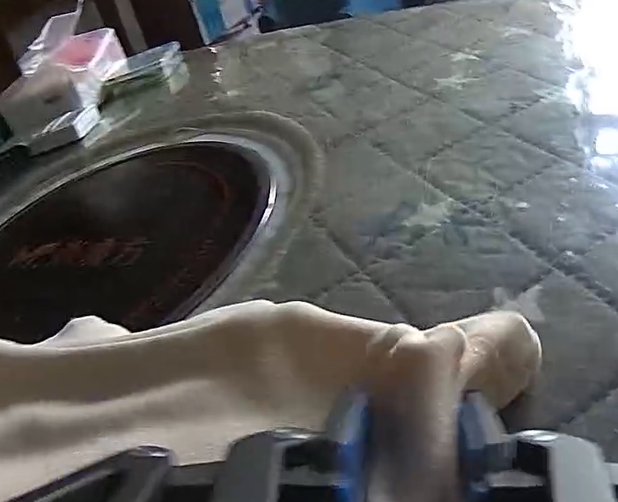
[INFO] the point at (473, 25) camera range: 45.6 cm
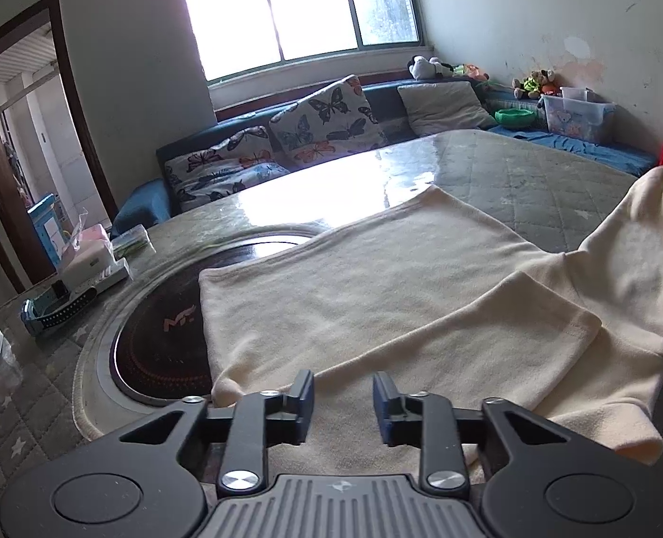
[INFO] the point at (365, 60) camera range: 262.9 cm
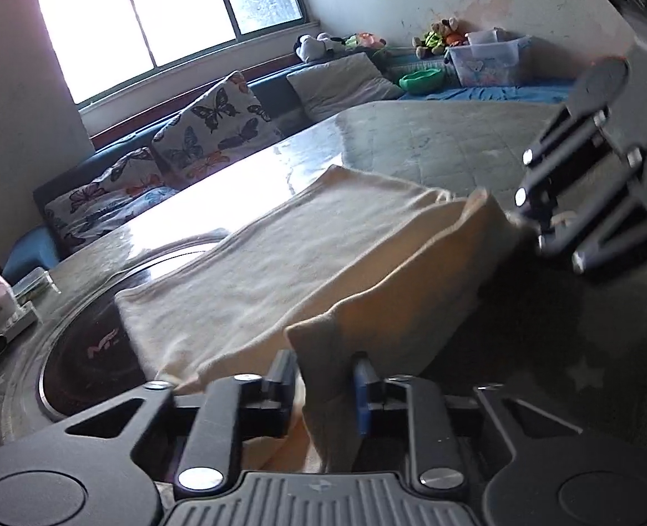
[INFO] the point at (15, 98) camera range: 153.6 cm
